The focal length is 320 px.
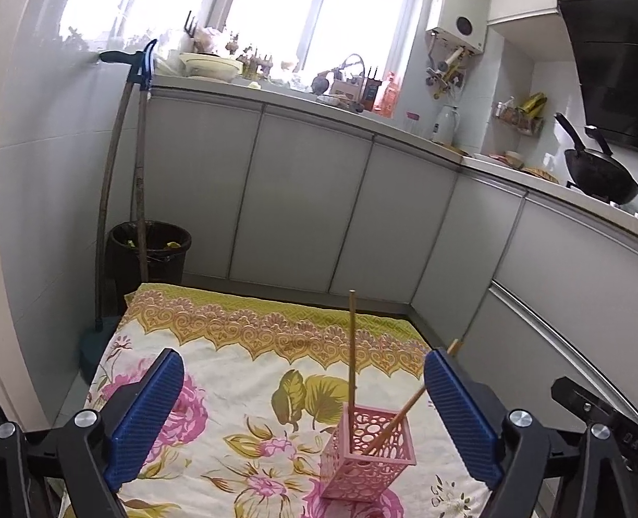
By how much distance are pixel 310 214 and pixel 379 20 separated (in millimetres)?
1337

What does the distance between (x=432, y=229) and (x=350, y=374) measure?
109.7 cm

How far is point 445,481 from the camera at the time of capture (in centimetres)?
34.1

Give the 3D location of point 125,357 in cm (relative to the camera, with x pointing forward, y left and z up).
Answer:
(38.8, 27.9, -14.1)

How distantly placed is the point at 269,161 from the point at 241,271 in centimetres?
42.1

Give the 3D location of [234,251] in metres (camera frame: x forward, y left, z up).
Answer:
(1.146, 0.308, 0.028)

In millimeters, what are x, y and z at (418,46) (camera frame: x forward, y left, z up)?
(1449, -569, 1190)

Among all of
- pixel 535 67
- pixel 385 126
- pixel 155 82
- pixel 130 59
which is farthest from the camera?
pixel 535 67

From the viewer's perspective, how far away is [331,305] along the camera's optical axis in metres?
1.341

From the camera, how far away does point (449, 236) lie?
123.3 centimetres

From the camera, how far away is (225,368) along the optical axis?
44.5 cm

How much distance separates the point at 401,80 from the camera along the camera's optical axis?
60.30 inches

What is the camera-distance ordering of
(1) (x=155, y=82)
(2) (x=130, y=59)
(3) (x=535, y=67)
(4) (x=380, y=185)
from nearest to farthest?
(2) (x=130, y=59), (1) (x=155, y=82), (4) (x=380, y=185), (3) (x=535, y=67)

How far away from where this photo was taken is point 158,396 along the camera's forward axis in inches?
3.41

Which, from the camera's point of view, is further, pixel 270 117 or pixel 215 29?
pixel 215 29

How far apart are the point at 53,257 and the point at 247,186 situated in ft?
2.258

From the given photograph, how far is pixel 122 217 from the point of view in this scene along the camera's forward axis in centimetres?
92.8

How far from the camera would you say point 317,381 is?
0.484 m

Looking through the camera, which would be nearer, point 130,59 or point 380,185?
point 130,59

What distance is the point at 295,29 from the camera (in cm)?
143.6

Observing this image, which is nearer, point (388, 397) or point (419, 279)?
point (388, 397)

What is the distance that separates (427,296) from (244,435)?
1.109m

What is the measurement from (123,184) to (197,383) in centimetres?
79.2
